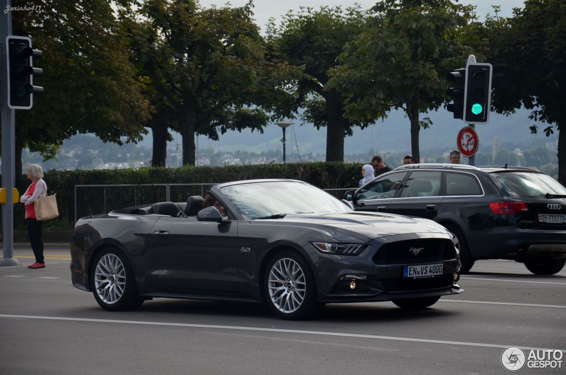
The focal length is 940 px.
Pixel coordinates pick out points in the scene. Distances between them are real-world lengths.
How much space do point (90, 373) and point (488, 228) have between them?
822cm

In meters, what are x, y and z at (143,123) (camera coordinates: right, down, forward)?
(-6.34, -2.93, 42.75)

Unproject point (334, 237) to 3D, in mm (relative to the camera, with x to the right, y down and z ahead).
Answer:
(483, 470, 8867)

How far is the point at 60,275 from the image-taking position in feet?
52.8

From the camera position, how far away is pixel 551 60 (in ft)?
121

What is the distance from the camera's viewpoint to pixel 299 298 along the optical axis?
9062 millimetres

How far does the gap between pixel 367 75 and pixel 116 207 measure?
11737 millimetres

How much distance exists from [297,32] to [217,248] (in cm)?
4659

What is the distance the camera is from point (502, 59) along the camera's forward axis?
38.7 meters

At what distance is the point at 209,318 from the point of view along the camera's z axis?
9.69 meters

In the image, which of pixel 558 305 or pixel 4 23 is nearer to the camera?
pixel 558 305

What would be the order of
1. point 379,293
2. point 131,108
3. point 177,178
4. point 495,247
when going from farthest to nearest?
point 131,108
point 177,178
point 495,247
point 379,293

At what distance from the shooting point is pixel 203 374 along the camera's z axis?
21.7 ft

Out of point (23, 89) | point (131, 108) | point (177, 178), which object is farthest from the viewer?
point (131, 108)

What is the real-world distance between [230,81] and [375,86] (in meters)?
13.2

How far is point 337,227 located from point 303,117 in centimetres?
5440

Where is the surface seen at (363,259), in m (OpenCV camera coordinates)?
(0.75, 0.67, 8.73)

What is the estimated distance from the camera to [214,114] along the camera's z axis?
49.9 meters

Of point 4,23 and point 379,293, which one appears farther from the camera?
point 4,23

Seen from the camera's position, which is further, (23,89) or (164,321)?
(23,89)

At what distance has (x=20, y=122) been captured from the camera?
31.2 metres

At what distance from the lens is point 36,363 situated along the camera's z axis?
7266mm

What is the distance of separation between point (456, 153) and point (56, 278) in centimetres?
842
